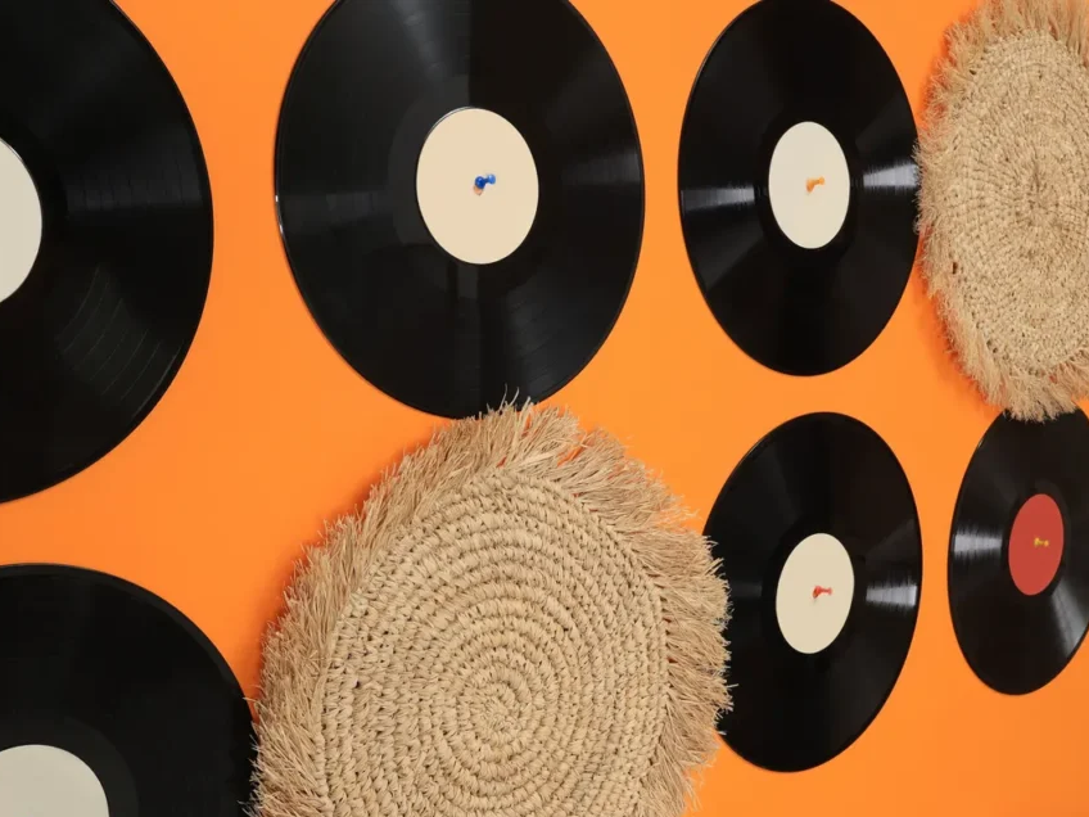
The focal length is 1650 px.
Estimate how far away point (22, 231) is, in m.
0.952
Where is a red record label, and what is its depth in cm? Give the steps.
Pixel: (1036, 544)
Opposite edges: (1029, 592), (1043, 496)
Span in pixels = √((1043 - 1029)² + (592 - 496)²) = 97 px
Actual span ≈ 9.3 cm
Distance from the camera = focal length · actual span / span in pixels = 1650 · 9.3 / 97 = 158.2 cm
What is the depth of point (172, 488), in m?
1.020
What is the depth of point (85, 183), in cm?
97.2
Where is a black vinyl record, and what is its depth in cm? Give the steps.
Pixel: (814, 588)
Opposite edges: (798, 768), (831, 414)
Span in pixels = √((831 - 798)² + (768 - 414)²) = 356 px
Actual span ≈ 29.2 cm
Distance from the camera = focal length · actual span / span in pixels = 1650 · 29.2 / 356 = 135.3 cm
